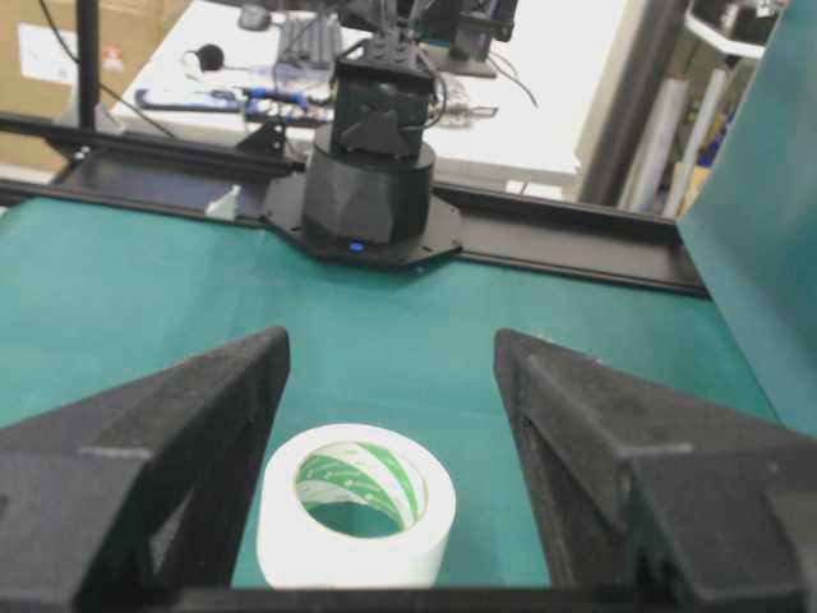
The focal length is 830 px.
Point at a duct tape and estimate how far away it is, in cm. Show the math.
Location: (358, 543)
Opposite edges: (259, 506), (455, 506)
Apparent size = 455 - 259 = 196 px
True size ≈ 10.4 cm
Depth = focal length · true size / apparent size = 830 · 10.4 / 196 = 44.0 cm
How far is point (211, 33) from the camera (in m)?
1.55
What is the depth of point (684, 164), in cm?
263.7
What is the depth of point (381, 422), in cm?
58.5
